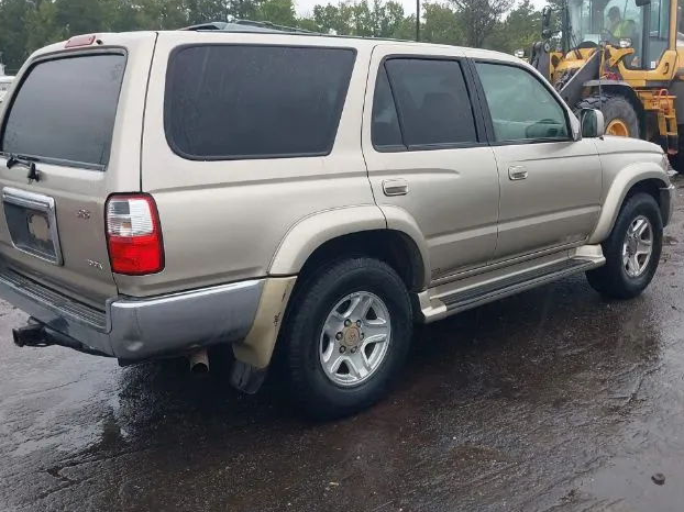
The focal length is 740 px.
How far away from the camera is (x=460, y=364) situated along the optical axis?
4.63 meters

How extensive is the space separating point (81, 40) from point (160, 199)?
111 cm

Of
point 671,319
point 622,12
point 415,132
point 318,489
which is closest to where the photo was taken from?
point 318,489

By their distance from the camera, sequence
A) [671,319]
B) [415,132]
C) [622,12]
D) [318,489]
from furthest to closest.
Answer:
[622,12], [671,319], [415,132], [318,489]

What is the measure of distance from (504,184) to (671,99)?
8.86m

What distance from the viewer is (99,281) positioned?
3.34m

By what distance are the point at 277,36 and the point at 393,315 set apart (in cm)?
156

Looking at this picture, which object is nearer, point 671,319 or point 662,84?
point 671,319

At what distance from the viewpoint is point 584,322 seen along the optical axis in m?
5.27

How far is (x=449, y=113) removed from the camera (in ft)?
14.3

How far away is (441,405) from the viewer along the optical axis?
405 centimetres

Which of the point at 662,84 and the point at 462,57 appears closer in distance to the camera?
the point at 462,57

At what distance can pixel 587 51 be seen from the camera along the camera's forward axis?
12.2 meters

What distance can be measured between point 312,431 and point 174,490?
2.57ft

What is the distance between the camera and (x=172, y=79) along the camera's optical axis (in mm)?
3297

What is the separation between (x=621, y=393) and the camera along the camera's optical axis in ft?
13.3

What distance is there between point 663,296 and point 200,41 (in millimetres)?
4208

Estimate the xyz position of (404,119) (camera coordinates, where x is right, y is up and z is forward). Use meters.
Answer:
(0.34, 0.75, 4.09)

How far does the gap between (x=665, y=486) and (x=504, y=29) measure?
43776 millimetres

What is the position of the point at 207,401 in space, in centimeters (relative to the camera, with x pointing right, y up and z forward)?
(-75, -82, 421)

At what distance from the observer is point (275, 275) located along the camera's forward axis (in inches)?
135

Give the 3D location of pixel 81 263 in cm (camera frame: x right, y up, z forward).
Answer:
(-116, -3, 339)

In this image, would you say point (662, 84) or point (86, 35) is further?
point (662, 84)
